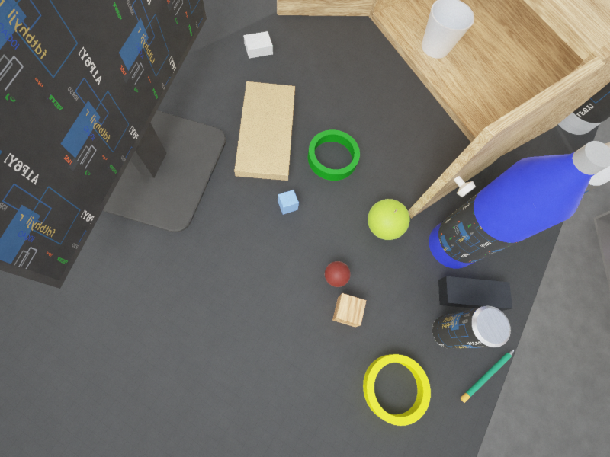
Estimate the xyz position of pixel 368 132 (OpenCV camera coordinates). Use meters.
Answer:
(0.128, -0.193, 0.712)

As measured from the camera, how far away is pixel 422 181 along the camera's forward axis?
683 millimetres

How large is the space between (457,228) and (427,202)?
6.8cm

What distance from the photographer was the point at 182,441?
507mm

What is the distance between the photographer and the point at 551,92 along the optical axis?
1.427 feet

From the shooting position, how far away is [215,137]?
0.67 m

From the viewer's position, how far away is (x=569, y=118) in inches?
28.84

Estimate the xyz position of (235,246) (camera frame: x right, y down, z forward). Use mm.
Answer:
(-121, 31, 610)

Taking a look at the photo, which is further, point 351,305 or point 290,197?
point 290,197

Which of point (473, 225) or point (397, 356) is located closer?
point (473, 225)

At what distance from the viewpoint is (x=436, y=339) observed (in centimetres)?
57.3

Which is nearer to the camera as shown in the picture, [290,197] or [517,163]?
[517,163]

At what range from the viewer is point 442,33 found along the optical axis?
70.5 centimetres

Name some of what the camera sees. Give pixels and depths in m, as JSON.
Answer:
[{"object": "bottle", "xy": [518, 205], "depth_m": 0.415}, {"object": "box", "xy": [265, 132], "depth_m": 0.668}, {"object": "block", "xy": [258, 44], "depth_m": 0.736}]

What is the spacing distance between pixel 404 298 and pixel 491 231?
19.0 centimetres

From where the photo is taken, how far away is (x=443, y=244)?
1.938 feet

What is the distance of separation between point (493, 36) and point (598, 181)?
1.371 ft

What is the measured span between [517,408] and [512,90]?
1.30 meters
